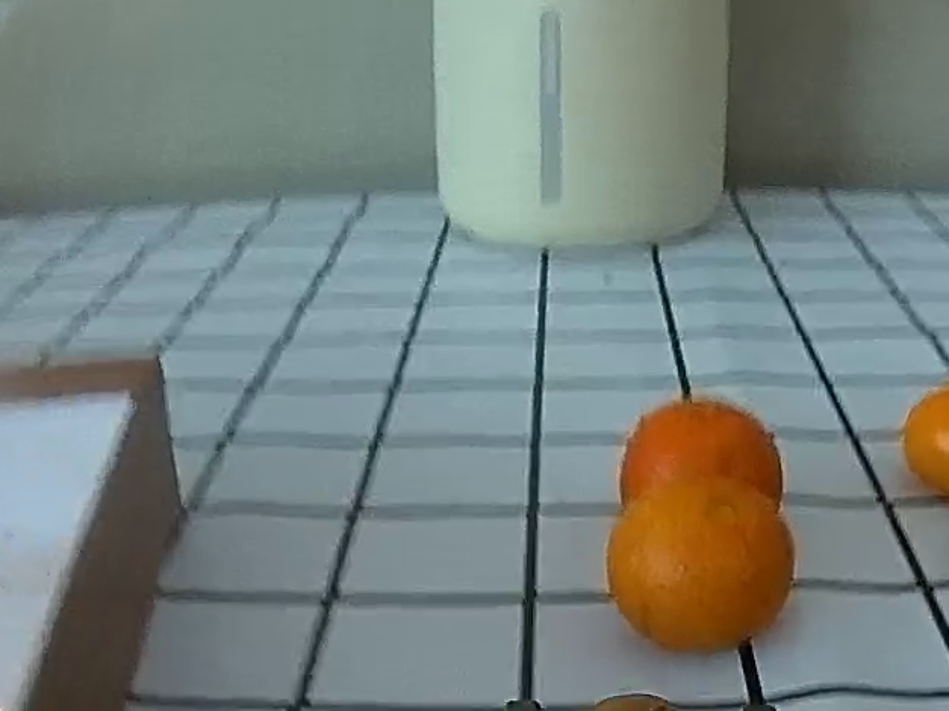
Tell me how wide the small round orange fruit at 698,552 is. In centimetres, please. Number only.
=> 3.9
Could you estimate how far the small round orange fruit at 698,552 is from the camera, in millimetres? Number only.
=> 227
